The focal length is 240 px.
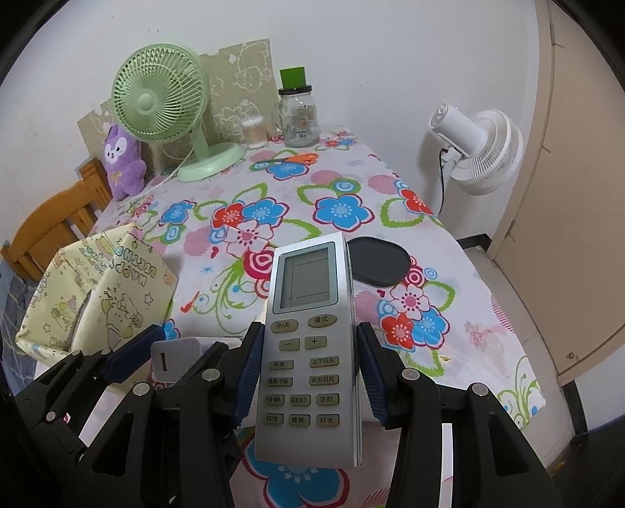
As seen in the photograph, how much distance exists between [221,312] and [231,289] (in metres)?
0.030

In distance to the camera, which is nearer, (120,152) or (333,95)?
(120,152)

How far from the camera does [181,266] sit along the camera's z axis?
0.285 meters

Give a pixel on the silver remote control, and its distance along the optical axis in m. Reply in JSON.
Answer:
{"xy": [311, 340], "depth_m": 0.103}

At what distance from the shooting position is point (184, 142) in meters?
0.534

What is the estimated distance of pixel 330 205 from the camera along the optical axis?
331mm

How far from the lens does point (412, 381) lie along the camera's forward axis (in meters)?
0.071

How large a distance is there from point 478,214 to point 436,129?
706 mm

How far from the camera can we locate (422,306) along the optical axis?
0.698 ft

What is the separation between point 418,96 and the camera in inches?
21.19

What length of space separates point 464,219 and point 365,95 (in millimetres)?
804

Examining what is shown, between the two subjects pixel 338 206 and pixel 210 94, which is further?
pixel 210 94

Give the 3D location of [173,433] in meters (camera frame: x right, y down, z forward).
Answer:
(-0.049, 0.059, 0.060)

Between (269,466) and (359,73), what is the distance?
2.547 feet

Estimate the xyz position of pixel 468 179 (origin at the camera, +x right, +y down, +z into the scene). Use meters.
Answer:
(0.433, -0.243, 0.525)

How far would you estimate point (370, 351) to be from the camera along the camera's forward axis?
0.307ft

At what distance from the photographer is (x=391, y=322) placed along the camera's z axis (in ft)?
0.679

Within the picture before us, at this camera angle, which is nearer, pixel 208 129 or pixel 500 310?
pixel 500 310
